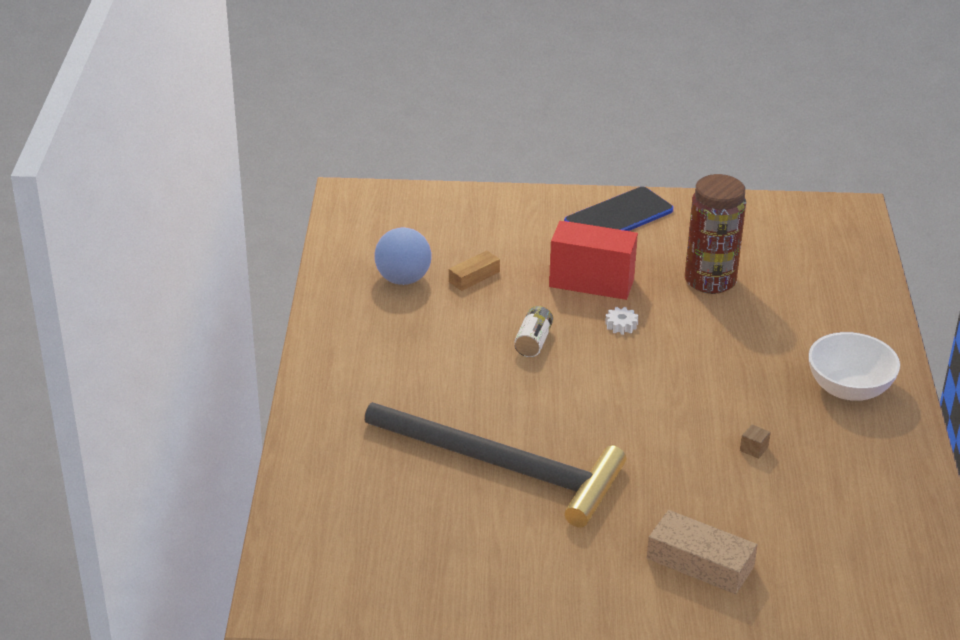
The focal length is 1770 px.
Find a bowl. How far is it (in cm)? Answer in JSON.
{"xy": [853, 365], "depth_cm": 208.8}
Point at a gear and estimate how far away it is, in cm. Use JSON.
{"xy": [621, 320], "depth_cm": 214.4}
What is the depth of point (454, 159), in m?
3.953
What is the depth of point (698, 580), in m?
1.812
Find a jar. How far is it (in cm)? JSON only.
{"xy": [715, 233], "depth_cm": 215.1}
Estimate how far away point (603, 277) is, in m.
2.188
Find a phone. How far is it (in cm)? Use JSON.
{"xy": [624, 210], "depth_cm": 234.6}
